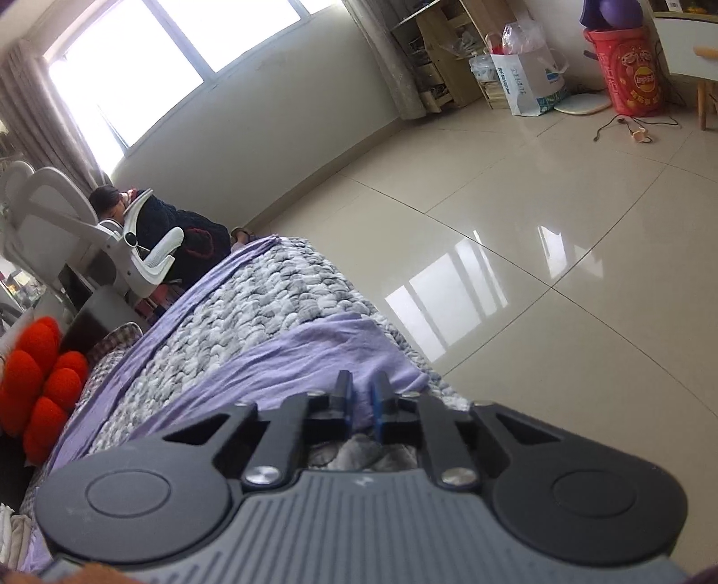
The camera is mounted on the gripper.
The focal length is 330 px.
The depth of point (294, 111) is 2.0 meters.
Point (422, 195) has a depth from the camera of 1.2 meters.
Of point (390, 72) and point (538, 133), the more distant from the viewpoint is point (390, 72).
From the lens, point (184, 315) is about 0.4 meters away.
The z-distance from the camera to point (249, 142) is 2.0 meters.
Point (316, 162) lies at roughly 2.1 meters from the camera.
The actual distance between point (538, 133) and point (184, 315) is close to 1.3 meters.
